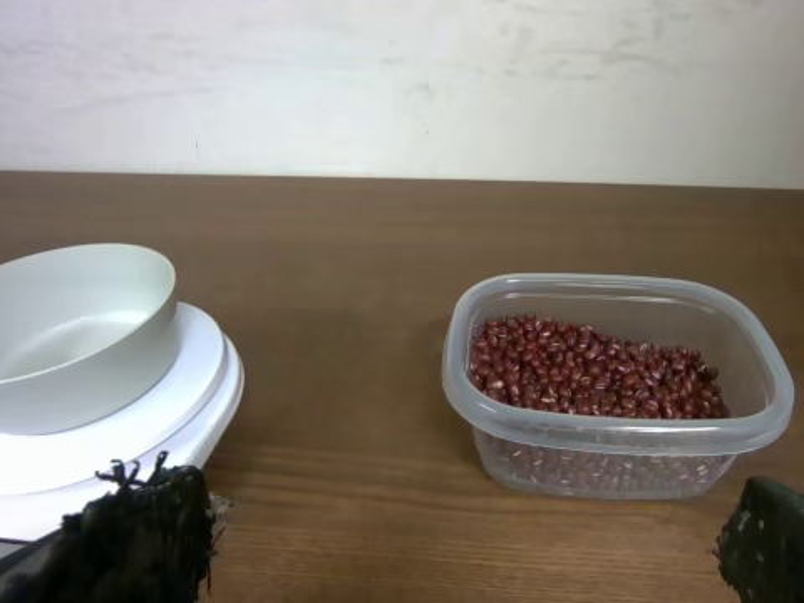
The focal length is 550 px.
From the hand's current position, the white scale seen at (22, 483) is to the left.
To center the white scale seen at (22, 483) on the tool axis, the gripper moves 21 cm to the left and 11 cm down.
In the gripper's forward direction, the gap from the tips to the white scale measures 12 cm.
